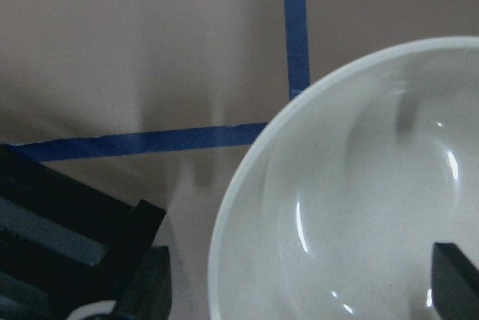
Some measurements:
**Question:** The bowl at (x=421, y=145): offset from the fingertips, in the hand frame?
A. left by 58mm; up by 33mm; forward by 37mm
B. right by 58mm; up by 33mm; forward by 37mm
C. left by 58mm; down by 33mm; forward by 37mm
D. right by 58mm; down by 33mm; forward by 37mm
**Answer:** B.

